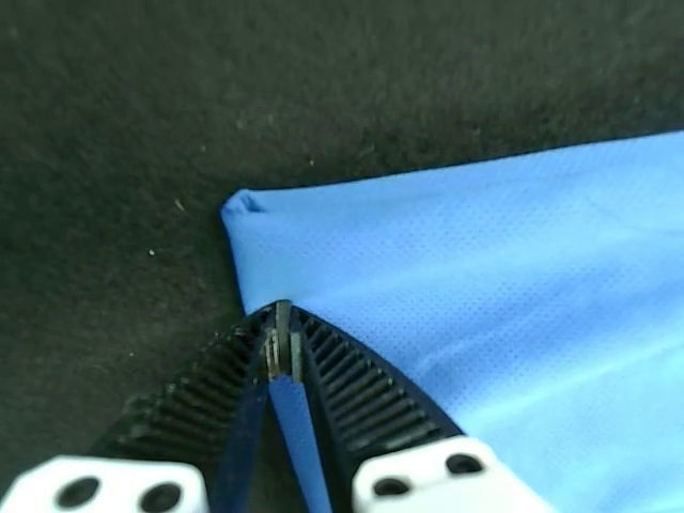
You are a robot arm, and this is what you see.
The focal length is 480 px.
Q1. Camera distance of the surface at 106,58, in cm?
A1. It's 12 cm away.

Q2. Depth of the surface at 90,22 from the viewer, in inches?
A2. 5 in from the camera.

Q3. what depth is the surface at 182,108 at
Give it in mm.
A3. 125 mm, roughly.

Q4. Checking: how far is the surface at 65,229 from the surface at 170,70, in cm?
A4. 5 cm or so.

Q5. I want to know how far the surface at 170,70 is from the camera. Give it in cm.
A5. Approximately 12 cm.

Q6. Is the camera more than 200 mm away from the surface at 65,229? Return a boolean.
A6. False

